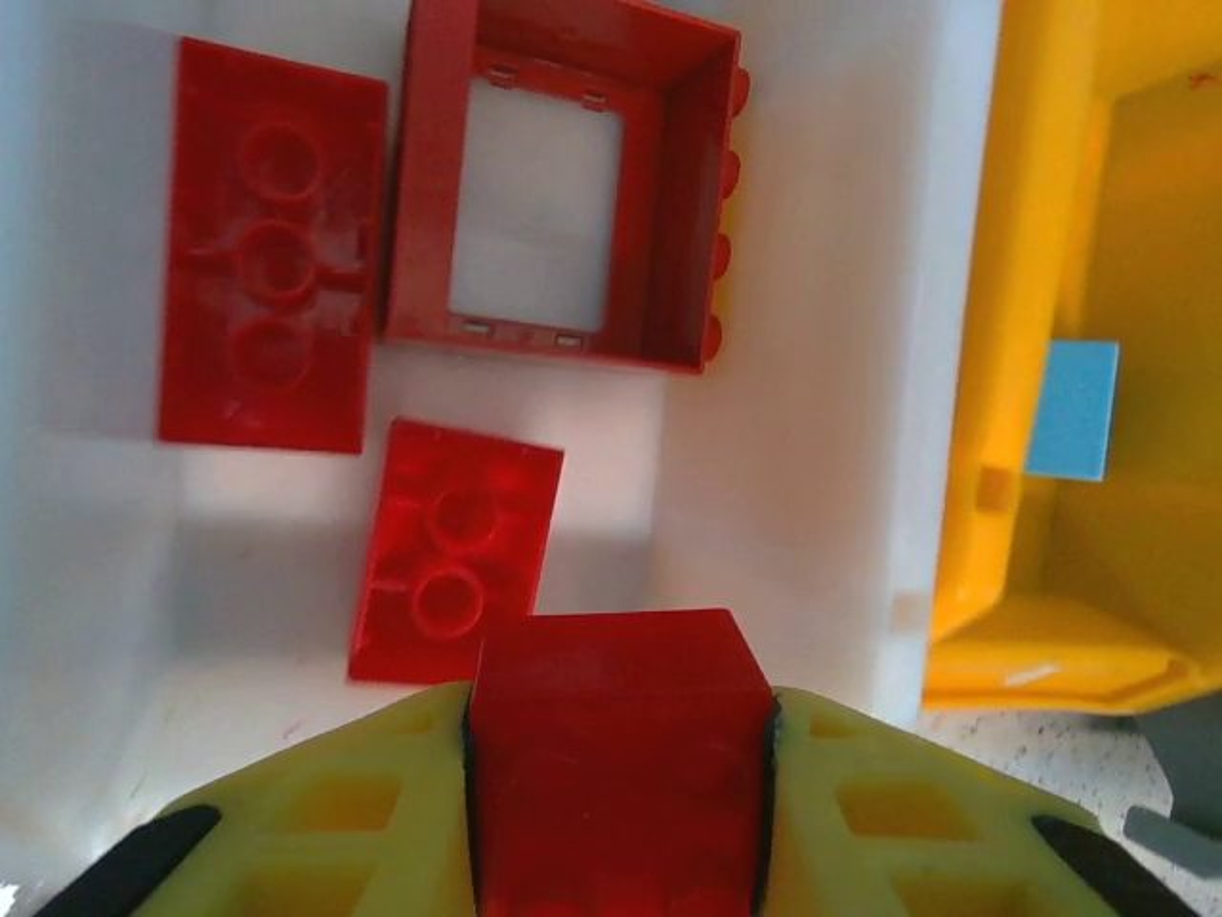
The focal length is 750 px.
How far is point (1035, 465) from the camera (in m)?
0.175
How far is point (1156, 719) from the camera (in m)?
0.209
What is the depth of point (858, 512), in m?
0.111
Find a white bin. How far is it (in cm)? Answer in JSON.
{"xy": [841, 383], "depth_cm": 11.6}
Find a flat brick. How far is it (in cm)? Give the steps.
Pixel: (268, 249)
Edges: (259, 447), (284, 60)
Apparent size = √((284 − 259)² + (447 − 60)²) = 388 px
True size ≈ 6.3 cm
Depth = focal length × true size ÷ apparent size = 750 × 6.3 ÷ 388 = 12.2 cm
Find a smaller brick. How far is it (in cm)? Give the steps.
Pixel: (455, 554)
Edges: (369, 547), (540, 580)
Apparent size = √((540 − 369)² + (580 − 547)²) = 174 px
True size ≈ 3.2 cm
Depth = focal length × true size ÷ apparent size = 750 × 3.2 ÷ 174 = 13.8 cm
